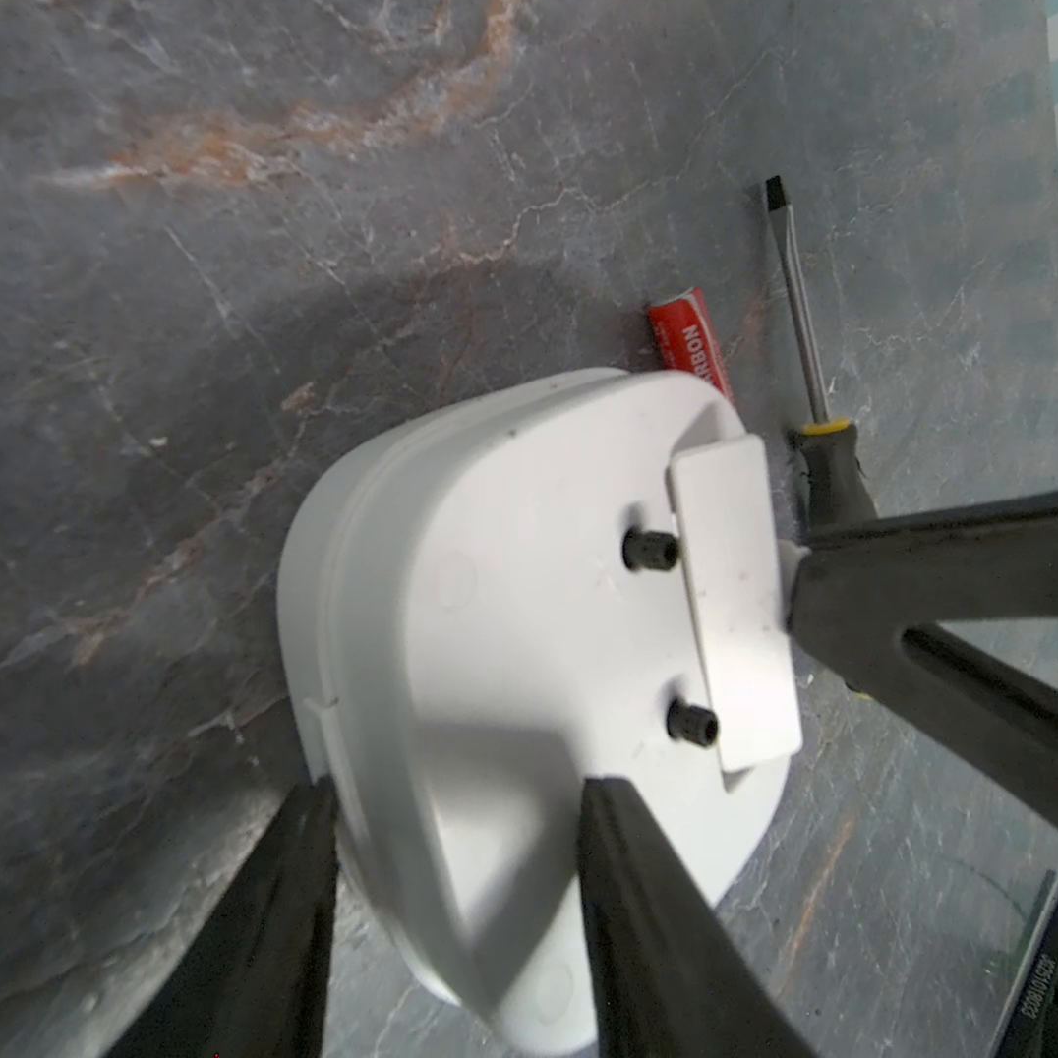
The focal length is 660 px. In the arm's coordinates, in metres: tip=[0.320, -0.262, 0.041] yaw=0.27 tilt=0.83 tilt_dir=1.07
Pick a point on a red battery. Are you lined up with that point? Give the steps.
Red battery: at (678, 318)
Spot straight below the gripper: (448, 824)
Error right in the image ≈ 0.085 m
Error up in the image ≈ 0.087 m
Image right, in the arm's axes = (cos(yaw), sin(yaw)) = (cos(0.27), sin(0.27)) = (0.964, 0.267)
Image up, in the arm's axes = (-sin(yaw), cos(yaw)) = (-0.267, 0.964)
Move = error right · image right + error up · image up = 0.085 · (0.964, 0.267) + 0.087 · (-0.267, 0.964) = (0.059, 0.107) m
Target = tip + move = (0.320, -0.262) + (0.059, 0.107) = (0.379, -0.155) m
Distance to move = √(0.059² + 0.107²) = 0.122 m
Lined up (within 0.02 m)? 0.122 ≥ 0.02, so no
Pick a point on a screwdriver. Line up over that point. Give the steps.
Screwdriver: at (829, 437)
Spot straight below the gripper: (448, 824)
Error right in the image ≈ 0.156 m
Error up in the image ≈ 0.064 m
Image right, in the arm's axes = (cos(yaw), sin(yaw)) = (cos(0.27), sin(0.27)) = (0.964, 0.267)
Image up, in the arm's axes = (-sin(yaw), cos(yaw)) = (-0.267, 0.964)
Move = error right · image right + error up · image up = 0.156 · (0.964, 0.267) + 0.064 · (-0.267, 0.964) = (0.133, 0.103) m
Target = tip + move = (0.320, -0.262) + (0.133, 0.103) = (0.453, -0.159) m
Distance to move = √(0.133² + 0.103²) = 0.168 m
Lined up before the move (within 0.02 m)? 0.168 ≥ 0.02, so no
